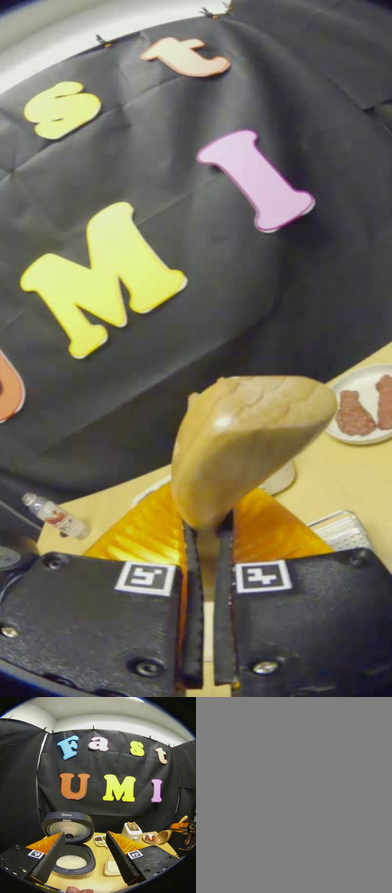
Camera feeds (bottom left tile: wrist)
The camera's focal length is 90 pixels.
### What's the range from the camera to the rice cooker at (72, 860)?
~31.3 cm

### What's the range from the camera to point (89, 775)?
~82.5 cm

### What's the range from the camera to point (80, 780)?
~82.8 cm

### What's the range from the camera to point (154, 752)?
~76.7 cm

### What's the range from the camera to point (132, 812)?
~83.2 cm

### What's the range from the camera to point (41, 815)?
~81.7 cm

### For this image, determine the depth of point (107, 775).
~82.6 cm

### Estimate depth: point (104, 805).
~83.7 cm

